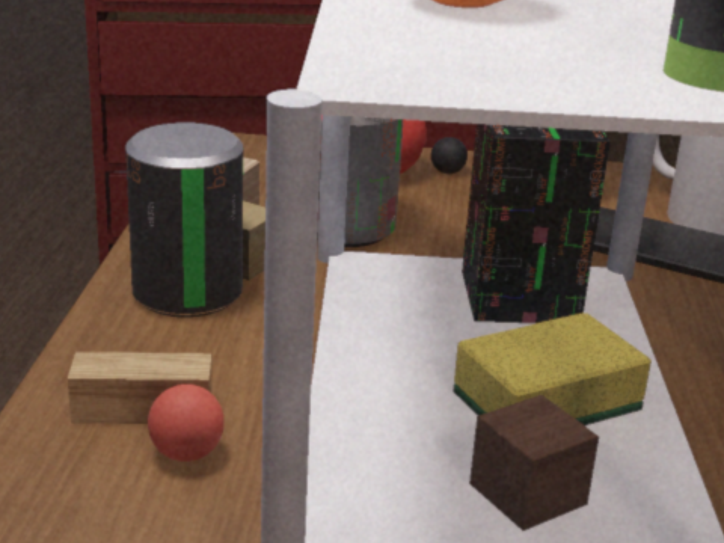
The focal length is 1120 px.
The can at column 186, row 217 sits 69.2cm from the camera.
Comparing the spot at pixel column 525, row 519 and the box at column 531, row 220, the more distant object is the box at column 531, row 220.
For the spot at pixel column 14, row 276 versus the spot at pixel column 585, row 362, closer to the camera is the spot at pixel column 585, row 362.
